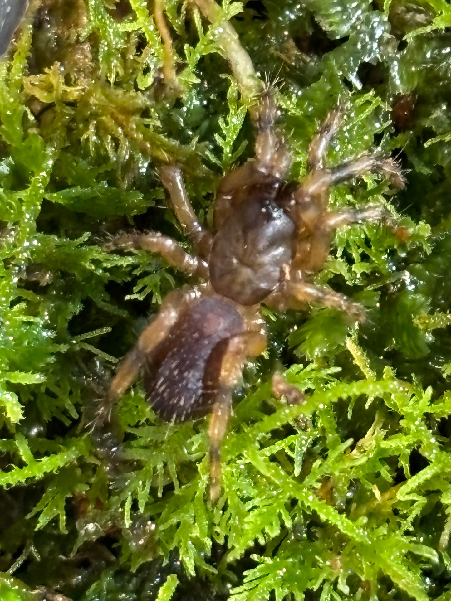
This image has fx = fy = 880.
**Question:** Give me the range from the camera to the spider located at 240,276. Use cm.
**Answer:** 5

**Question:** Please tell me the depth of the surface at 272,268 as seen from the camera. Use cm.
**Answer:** 4

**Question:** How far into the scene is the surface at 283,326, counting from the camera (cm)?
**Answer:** 5

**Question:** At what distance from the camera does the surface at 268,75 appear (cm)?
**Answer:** 4

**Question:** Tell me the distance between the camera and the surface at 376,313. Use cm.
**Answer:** 5

